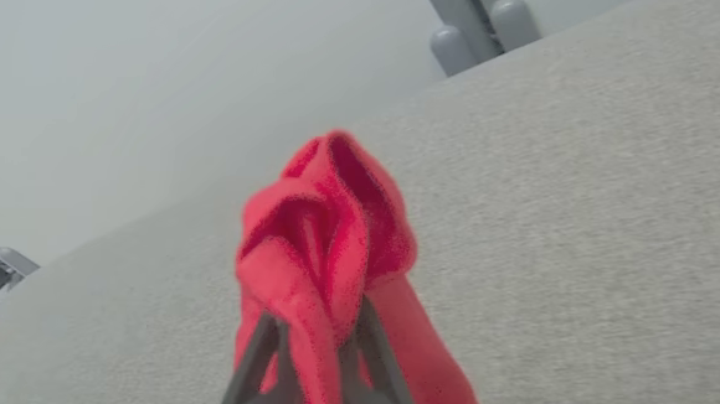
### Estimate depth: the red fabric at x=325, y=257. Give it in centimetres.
9.2 centimetres

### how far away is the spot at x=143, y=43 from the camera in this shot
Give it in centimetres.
78.9 centimetres

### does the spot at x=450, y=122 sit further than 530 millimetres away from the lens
No

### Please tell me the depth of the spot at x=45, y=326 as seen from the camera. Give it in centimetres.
51.6 centimetres

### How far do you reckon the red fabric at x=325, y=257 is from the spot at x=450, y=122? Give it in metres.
0.300 metres

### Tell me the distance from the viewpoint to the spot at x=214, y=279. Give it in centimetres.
39.9 centimetres

